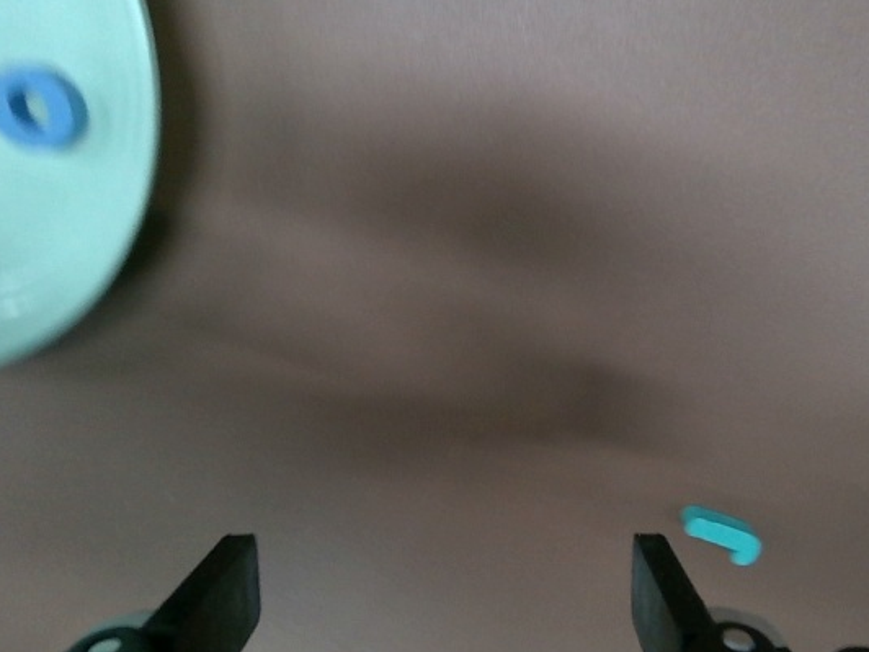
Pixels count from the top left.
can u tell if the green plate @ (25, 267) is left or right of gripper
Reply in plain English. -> Left for the green plate @ (25, 267).
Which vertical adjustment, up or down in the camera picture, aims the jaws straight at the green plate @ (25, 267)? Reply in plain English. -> Move up in the image.
